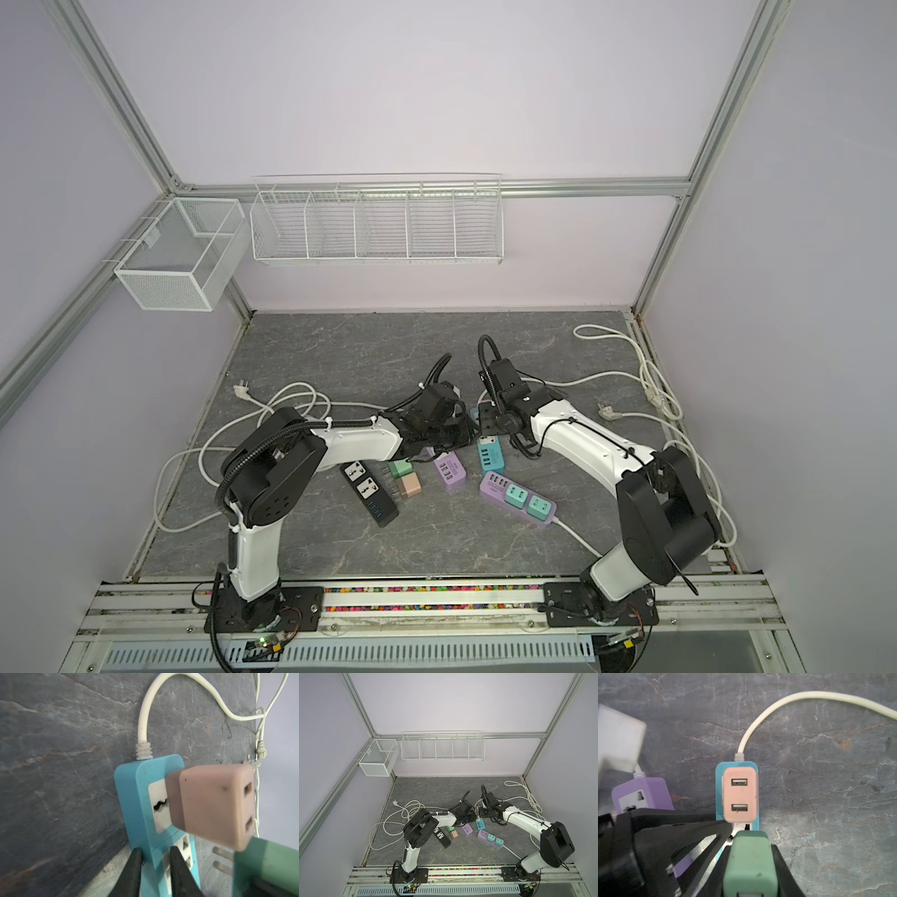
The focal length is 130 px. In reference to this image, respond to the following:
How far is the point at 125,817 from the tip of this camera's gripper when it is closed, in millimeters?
33

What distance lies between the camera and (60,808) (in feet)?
0.256

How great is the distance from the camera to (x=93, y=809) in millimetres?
90

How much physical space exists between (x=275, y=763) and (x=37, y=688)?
570 mm

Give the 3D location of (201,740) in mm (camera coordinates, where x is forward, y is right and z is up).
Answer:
(175, 73, 59)

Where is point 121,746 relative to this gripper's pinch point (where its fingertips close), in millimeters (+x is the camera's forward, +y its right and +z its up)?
(6, -24, 78)

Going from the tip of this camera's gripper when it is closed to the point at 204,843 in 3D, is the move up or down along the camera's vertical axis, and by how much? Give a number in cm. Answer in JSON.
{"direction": "down", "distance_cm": 3.4}

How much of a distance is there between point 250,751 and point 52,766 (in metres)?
0.434

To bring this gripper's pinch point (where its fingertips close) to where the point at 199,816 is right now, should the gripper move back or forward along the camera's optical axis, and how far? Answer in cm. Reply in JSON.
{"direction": "back", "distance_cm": 2.1}

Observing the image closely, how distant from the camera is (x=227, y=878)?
25.8cm

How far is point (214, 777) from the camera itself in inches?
2.45

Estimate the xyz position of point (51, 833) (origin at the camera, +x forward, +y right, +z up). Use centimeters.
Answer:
(7.6, -5.8, -2.7)

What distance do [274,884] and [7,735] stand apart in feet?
0.482

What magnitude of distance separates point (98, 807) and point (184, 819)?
0.199 ft

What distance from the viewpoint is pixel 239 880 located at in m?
0.073

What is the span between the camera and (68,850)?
0.082 metres

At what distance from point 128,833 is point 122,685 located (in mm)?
111

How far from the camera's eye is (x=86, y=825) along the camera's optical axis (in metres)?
0.088

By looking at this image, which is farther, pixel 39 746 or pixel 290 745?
pixel 290 745

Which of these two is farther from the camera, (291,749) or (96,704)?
(291,749)

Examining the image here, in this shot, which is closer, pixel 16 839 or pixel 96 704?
pixel 16 839

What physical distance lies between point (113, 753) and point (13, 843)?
0.073 meters

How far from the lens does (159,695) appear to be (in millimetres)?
124

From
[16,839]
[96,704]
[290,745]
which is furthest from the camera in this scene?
[290,745]

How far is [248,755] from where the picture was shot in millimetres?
325

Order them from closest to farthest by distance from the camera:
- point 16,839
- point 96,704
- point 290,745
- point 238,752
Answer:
point 16,839 → point 96,704 → point 238,752 → point 290,745

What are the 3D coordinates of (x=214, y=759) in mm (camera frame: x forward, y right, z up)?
(203, 107, 39)
